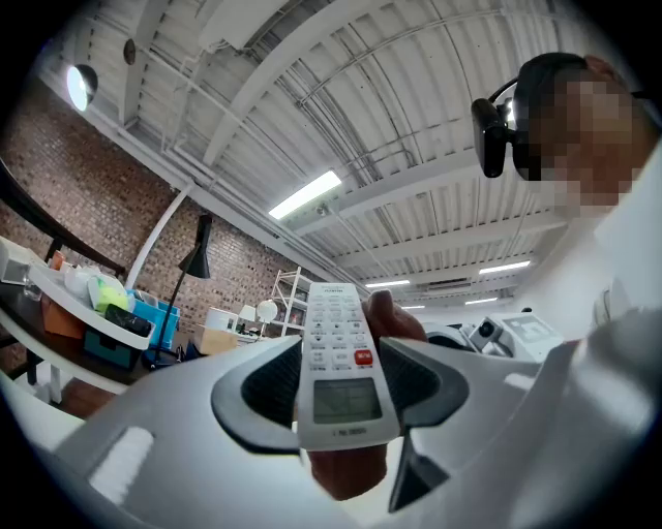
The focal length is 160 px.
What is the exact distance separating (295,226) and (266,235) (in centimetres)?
61.7

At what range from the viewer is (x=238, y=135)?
1.575m

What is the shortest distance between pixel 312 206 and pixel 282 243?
1068mm

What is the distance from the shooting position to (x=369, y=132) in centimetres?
148.2

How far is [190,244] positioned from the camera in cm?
181.2

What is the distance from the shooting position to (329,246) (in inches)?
147.95

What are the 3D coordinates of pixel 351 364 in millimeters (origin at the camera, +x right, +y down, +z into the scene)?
(9, 59, 81)

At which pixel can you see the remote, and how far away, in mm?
(338,367), 79 mm

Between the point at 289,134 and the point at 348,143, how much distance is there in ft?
2.417

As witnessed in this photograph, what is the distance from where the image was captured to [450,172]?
4.612ft

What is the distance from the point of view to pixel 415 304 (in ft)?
16.637

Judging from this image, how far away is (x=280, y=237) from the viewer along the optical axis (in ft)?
10.097

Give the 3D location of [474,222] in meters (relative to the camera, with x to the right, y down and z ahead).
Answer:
(2.558, -0.716, 2.299)

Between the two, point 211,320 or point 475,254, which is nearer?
point 211,320

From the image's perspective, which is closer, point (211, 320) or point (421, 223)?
point (211, 320)

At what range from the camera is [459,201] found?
2.030 m

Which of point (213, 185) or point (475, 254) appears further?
point (475, 254)

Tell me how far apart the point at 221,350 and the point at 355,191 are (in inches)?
91.94
